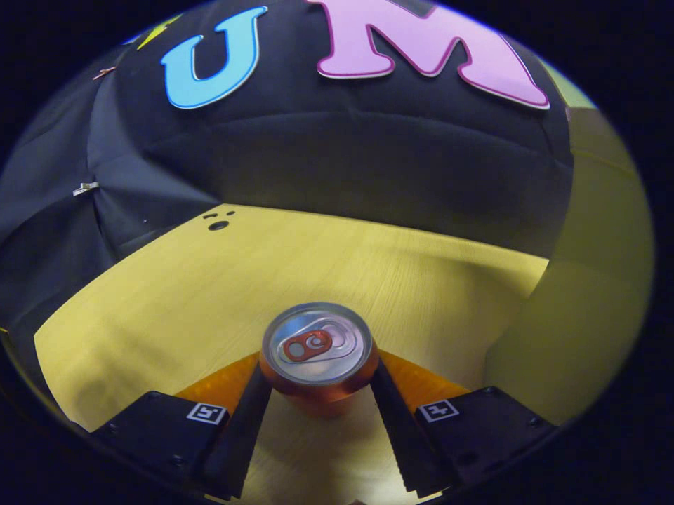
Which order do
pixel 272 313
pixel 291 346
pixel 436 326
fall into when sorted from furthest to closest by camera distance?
pixel 272 313 > pixel 436 326 > pixel 291 346

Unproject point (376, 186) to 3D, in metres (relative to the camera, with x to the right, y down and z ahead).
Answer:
(0.073, -0.134, 0.386)

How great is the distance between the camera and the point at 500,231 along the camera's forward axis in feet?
1.166

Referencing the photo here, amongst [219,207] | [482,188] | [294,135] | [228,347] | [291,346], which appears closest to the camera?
[291,346]

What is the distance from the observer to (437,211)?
38.4cm

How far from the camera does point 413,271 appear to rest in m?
0.335

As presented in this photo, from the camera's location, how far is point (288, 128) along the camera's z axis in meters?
0.339

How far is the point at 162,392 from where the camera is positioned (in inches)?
5.51

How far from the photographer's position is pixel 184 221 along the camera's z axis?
0.628m

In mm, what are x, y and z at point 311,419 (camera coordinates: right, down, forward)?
(-18, 165, 144)

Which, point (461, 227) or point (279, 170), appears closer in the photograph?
point (461, 227)

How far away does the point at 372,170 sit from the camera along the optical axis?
1.184ft

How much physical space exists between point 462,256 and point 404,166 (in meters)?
0.206

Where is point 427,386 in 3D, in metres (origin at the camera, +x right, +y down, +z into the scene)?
(0.046, 0.072, 0.084)

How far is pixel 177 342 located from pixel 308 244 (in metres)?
0.286

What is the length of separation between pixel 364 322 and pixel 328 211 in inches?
16.26

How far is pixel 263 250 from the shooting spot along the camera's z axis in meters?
0.397

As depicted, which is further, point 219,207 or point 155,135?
point 219,207

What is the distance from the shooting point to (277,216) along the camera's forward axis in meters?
0.523

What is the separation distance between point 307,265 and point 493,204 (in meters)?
0.346

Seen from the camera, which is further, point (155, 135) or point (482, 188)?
point (155, 135)

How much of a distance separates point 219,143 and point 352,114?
1.019 ft

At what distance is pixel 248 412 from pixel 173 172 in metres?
0.734
